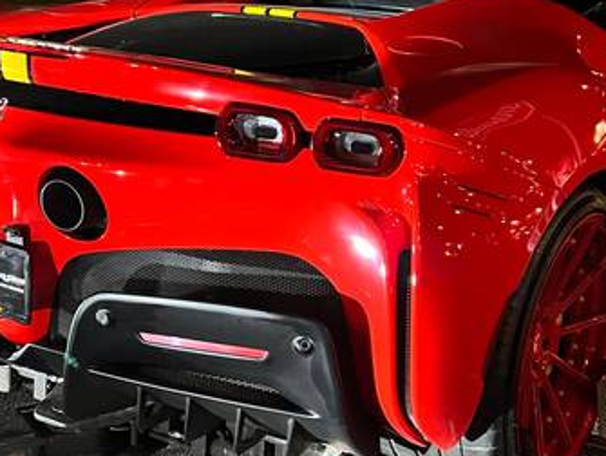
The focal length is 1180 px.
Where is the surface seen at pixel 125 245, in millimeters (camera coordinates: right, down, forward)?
(-421, 40, 2782)

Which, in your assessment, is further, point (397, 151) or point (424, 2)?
point (424, 2)

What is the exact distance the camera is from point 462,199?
100 inches

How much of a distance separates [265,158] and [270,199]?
91 mm

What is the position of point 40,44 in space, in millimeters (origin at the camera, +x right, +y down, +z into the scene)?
(-671, -470, 3008)

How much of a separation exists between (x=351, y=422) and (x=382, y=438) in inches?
10.4

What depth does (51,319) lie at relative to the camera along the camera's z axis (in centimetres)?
291

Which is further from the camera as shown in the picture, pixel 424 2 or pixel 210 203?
pixel 424 2

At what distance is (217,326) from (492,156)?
0.72 meters

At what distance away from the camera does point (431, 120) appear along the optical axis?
8.37 ft

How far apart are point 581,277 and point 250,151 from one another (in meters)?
1.12

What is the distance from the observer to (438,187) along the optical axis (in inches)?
98.2

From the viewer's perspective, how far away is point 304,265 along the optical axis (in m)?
2.58

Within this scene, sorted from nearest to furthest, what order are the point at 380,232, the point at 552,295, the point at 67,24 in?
the point at 380,232
the point at 552,295
the point at 67,24

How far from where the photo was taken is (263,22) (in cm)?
365

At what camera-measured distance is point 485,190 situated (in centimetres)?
261

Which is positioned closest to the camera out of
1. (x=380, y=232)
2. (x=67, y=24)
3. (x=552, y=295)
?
(x=380, y=232)

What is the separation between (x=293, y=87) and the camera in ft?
8.61

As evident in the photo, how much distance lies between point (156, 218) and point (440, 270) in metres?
0.67

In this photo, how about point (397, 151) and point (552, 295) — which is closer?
point (397, 151)

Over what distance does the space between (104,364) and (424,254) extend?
0.83m

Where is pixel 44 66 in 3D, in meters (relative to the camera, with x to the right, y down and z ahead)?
(-0.63, -0.40, 2.87)

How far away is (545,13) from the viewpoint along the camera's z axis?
11.4ft
